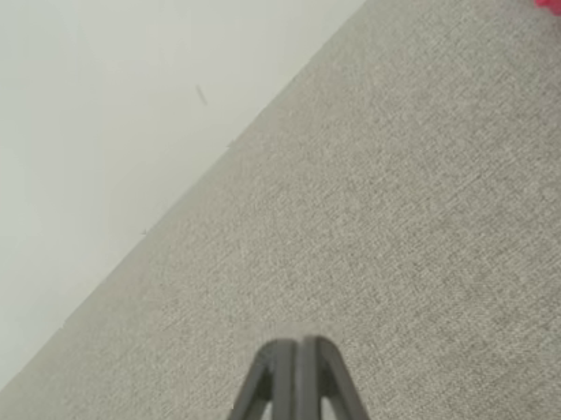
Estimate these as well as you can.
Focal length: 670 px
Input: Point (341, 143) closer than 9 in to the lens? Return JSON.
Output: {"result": false}
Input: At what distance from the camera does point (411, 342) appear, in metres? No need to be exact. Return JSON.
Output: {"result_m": 0.20}
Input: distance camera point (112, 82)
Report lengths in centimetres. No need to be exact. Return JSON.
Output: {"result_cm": 61}
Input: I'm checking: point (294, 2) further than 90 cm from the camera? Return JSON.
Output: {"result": false}
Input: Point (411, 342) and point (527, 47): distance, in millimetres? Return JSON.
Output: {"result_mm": 117}
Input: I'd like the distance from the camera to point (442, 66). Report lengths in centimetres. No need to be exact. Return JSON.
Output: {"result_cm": 28}
